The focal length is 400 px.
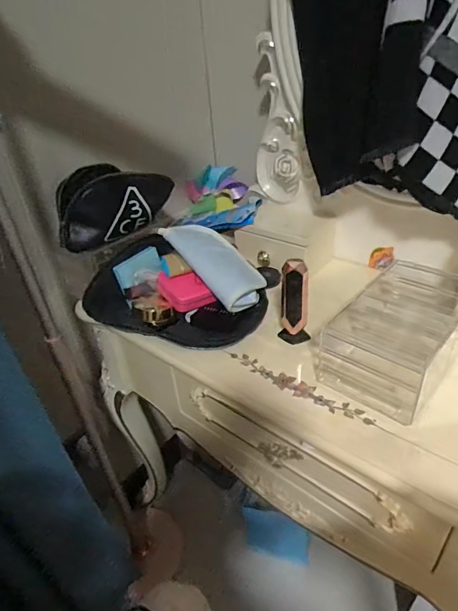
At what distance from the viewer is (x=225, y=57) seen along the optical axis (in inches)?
37.62

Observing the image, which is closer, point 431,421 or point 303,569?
point 431,421

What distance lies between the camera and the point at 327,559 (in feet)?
3.296

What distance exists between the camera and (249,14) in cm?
95.2

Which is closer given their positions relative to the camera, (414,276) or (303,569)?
(414,276)

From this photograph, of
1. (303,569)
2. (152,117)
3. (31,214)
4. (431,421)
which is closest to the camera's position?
(431,421)

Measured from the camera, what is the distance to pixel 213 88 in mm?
960

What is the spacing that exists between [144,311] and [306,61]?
0.512 metres

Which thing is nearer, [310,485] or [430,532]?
[430,532]

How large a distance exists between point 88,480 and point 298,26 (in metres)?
0.998

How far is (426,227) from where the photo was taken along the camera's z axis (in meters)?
0.778

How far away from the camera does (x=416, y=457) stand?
0.466m

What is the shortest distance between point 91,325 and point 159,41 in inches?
24.22

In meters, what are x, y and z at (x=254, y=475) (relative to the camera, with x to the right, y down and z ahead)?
(0.046, 0.305, 0.722)

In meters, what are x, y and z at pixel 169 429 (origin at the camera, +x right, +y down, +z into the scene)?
(-0.180, 0.373, 1.210)

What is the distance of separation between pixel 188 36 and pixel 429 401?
87.4cm

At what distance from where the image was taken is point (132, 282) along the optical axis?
0.709m

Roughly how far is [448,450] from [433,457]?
0.024 meters

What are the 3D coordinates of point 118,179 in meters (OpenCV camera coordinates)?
(-0.217, -0.248, 0.791)

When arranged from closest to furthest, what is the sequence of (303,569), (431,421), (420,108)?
(431,421) → (420,108) → (303,569)

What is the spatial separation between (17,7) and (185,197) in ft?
1.580

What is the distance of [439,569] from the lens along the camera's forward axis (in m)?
0.531

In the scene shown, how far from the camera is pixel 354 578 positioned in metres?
0.969
